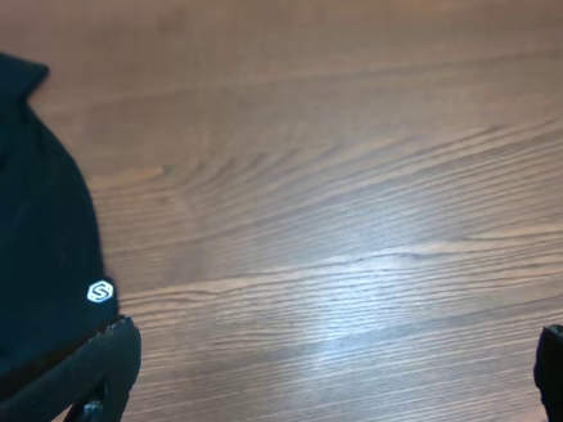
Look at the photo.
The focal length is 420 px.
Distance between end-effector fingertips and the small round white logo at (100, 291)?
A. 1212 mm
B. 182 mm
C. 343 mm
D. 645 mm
C
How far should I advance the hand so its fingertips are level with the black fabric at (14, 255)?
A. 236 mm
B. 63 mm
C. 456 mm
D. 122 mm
A
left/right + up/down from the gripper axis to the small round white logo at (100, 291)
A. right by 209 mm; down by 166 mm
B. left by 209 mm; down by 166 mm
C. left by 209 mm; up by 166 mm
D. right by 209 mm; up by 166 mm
B
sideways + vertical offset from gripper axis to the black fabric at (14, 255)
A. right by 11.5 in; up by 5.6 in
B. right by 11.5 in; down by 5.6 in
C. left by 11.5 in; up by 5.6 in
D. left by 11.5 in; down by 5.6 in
D
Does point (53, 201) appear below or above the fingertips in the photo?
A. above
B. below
A
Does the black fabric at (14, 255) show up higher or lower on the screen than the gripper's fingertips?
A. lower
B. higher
B
